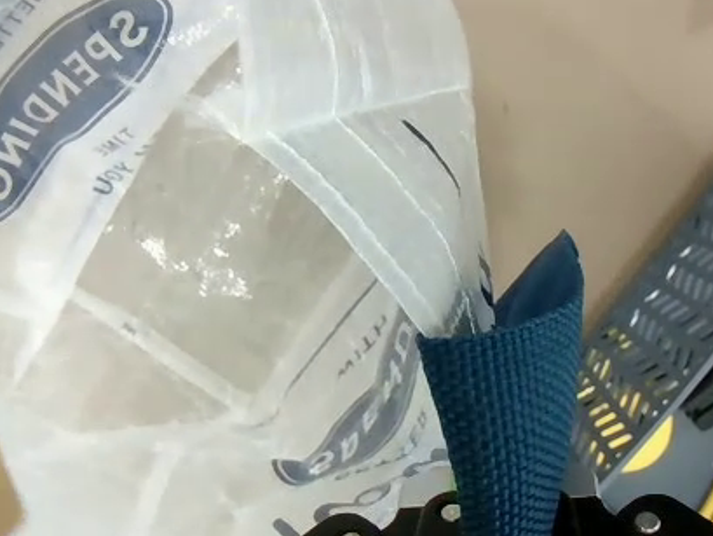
### How much distance separates the camera from the point at [701, 11]?
about 341 mm

### Camera-to-point at [473, 37] range?
about 351 mm

### Which has the larger distance to the camera, the point at [611, 20] or the point at [476, 522]?
the point at [611, 20]

